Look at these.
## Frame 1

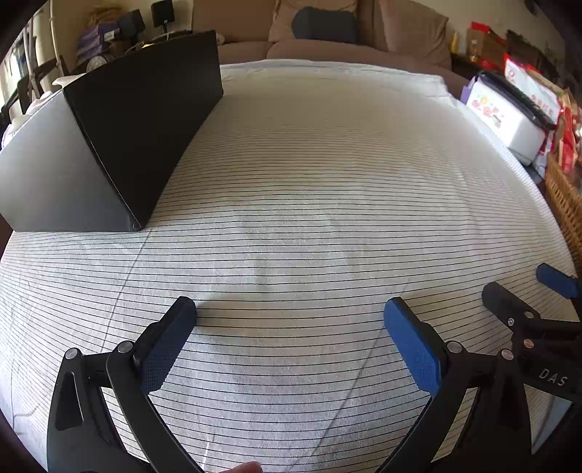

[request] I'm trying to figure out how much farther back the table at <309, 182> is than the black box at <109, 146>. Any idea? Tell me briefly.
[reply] About 7.6 cm further away.
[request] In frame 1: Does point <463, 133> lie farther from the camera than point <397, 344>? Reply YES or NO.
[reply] YES
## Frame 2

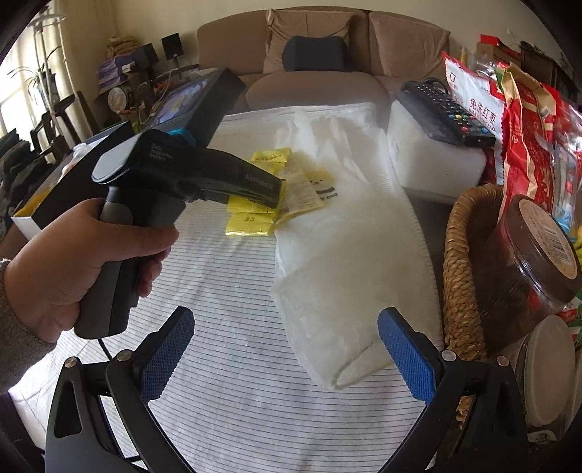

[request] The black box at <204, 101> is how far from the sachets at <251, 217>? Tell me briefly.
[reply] That's roughly 14.4 cm.
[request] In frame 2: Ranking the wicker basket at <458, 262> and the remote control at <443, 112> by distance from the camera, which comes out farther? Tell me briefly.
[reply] The remote control sits farther back.
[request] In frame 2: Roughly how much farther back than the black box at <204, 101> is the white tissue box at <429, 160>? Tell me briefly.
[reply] by 9.3 cm
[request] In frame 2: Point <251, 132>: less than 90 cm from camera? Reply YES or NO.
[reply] YES
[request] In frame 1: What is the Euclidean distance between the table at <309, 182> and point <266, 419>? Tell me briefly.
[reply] Roughly 15.8 cm in a straight line.
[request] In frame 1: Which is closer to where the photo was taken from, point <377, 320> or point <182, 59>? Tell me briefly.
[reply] Point <377, 320> is nearer the lens.
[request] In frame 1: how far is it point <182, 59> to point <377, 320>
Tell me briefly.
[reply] Looks like 27.1 cm.
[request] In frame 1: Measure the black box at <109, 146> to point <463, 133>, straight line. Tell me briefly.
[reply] Close to 43.7 cm.
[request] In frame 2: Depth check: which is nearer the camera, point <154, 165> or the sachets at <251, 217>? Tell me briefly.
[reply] Point <154, 165> sits closer.
